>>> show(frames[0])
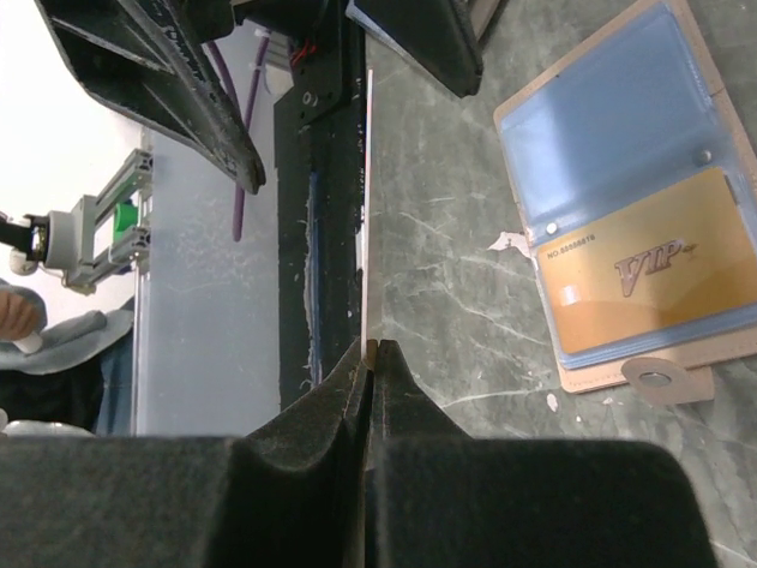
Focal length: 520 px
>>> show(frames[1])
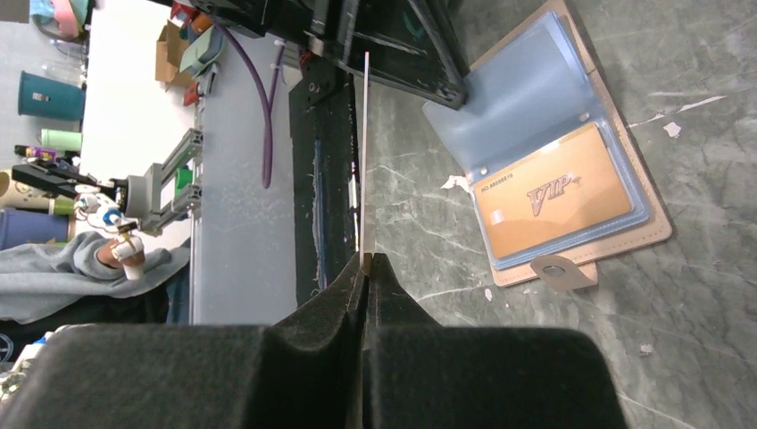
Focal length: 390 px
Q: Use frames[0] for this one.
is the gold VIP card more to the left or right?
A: right
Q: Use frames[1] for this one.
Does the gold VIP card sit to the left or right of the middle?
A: right
